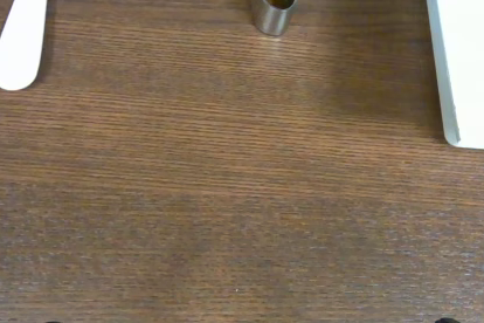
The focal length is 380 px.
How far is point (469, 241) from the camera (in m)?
0.188
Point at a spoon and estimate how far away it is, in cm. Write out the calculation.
Location: (15, 61)
Endpoints: (1, 36), (41, 46)
Apparent size = √((41 − 1)² + (46 − 36)²) = 41 px
True size ≈ 2.2 cm
Distance = focal length × true size / apparent size = 380 × 2.2 / 41 = 20.4 cm
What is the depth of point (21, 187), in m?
0.177
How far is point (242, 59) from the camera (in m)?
0.207
